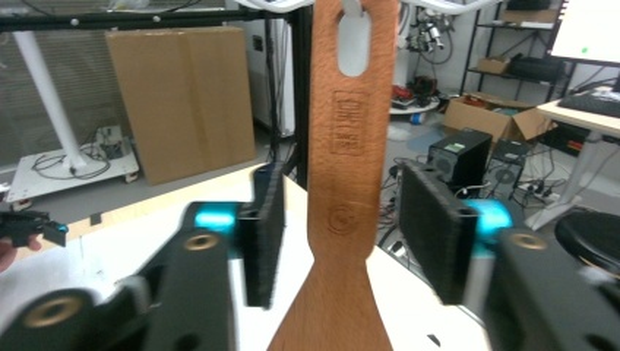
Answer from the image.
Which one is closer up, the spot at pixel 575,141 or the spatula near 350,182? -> The spatula near 350,182
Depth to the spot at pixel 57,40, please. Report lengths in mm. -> 2112 millimeters
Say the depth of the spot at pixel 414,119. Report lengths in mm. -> 2901 millimeters
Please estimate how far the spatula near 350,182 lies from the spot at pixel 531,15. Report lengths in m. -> 3.127 meters
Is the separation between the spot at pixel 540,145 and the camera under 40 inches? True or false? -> False
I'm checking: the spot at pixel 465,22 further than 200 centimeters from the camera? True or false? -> True
